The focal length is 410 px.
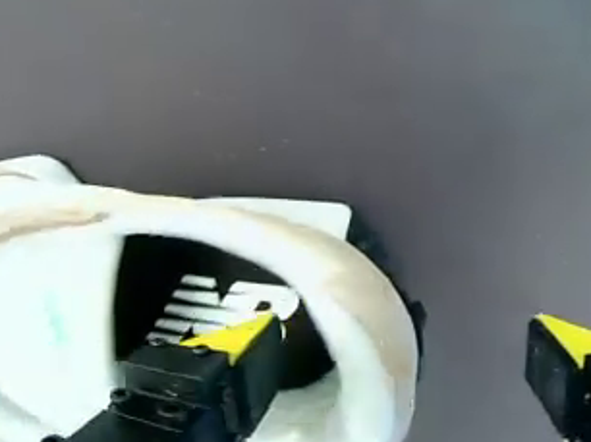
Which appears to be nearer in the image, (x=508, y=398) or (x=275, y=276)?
(x=275, y=276)

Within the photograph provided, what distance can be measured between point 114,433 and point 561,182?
0.782ft

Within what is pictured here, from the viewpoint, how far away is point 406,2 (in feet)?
0.62

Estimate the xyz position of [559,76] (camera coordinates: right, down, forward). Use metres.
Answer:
(0.156, -0.087, 0.196)

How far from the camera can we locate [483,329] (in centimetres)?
19.8

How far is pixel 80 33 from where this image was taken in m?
0.18

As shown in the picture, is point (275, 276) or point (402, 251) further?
point (402, 251)

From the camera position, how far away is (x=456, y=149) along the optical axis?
194 millimetres

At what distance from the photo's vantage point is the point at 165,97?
0.19 m

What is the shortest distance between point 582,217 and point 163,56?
0.829 feet

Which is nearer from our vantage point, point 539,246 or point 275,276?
point 275,276

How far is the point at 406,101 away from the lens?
19.2 cm

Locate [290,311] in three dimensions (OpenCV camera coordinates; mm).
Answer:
(-3, 34, 152)

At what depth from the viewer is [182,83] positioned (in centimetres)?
18.8

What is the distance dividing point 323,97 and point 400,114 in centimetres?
4.0

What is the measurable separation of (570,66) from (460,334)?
0.18 metres

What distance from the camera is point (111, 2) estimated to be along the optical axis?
0.18 meters

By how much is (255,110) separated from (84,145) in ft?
0.30

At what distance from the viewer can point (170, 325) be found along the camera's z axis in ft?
0.51

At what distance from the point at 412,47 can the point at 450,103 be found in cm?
3.6

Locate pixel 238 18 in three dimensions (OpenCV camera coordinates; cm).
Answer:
(-3.4, -10.0, 18.8)
